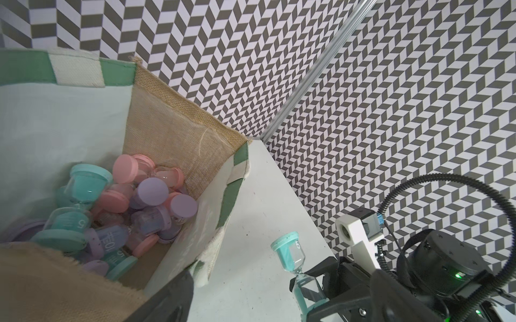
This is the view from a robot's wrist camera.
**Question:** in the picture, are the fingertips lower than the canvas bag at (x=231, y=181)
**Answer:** Yes.

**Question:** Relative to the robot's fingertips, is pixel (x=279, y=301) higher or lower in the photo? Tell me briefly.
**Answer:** Pixel (x=279, y=301) is lower in the photo.

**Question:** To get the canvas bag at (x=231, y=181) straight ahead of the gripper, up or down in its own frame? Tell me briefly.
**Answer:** You'd move down.

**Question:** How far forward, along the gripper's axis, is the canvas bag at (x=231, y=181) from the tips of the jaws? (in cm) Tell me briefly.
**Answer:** 16.6 cm more.

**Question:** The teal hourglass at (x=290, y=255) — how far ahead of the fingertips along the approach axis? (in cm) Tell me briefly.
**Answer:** 11.4 cm or so.

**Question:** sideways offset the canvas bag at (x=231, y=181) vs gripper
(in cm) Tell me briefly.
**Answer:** About 5.4 cm to the left.

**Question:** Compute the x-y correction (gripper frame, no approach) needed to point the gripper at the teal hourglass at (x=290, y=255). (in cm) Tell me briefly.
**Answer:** Go 3.2 cm to the right and 13.0 cm down.

